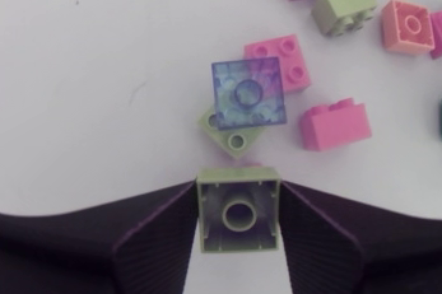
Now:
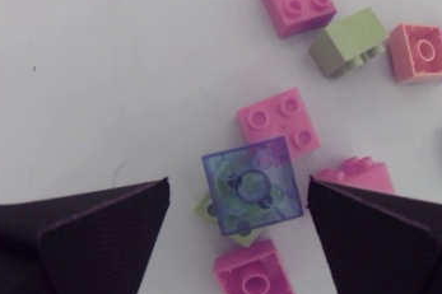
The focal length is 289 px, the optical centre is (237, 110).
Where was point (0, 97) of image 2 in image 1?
[42, 25]
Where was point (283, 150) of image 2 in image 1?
[277, 72]
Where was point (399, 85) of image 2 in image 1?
[387, 53]
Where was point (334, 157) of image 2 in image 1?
[323, 100]
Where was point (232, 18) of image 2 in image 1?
out of view
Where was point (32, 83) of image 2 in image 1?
[74, 14]
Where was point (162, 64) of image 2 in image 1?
[189, 8]
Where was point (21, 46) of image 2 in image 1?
out of view
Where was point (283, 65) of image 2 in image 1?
[288, 20]
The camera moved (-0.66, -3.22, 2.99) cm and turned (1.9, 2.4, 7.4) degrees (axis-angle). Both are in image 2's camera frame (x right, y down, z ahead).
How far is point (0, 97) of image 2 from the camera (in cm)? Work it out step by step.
Match in image 1: (42, 25)
Lens distortion: too large to triangulate
Depth ≈ 15.1 cm
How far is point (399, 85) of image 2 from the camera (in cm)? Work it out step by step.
Match in image 1: (387, 53)
Lens distortion: too large to triangulate
Depth ≈ 15.6 cm
